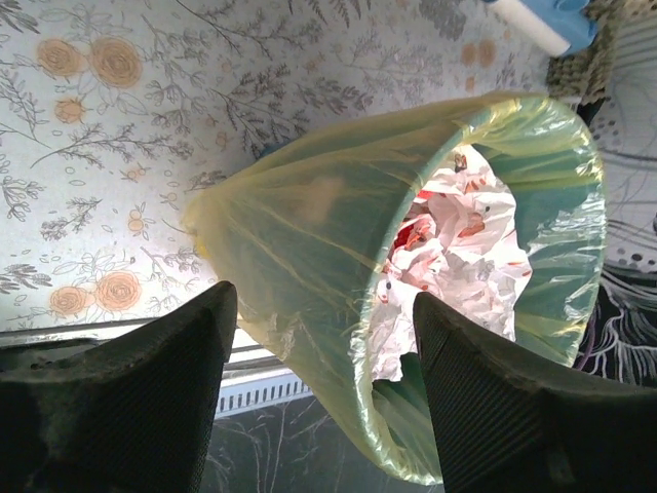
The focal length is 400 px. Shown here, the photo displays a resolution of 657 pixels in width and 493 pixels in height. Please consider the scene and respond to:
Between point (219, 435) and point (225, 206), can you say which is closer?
point (225, 206)

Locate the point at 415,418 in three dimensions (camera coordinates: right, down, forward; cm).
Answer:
(6.2, 11.7, 28.2)

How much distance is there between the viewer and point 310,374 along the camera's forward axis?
8.76 inches

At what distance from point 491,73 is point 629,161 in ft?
1.205

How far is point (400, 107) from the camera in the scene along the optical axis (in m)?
0.514

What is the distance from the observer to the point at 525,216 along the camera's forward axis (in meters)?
0.316

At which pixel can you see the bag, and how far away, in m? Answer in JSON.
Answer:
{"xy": [298, 236], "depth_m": 0.217}

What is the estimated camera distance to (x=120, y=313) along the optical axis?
38.5 cm

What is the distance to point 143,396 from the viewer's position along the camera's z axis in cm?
7.7

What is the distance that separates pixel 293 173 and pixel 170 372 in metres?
0.173

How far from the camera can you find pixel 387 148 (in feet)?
0.668

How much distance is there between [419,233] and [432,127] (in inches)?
4.67

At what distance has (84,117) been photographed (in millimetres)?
330

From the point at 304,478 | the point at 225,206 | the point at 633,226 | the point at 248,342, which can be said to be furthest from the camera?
the point at 633,226

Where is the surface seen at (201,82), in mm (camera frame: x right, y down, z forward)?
(-119, -162, 375)

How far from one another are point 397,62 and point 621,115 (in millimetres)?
542

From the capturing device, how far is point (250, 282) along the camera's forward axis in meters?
0.256

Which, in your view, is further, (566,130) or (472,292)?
(472,292)
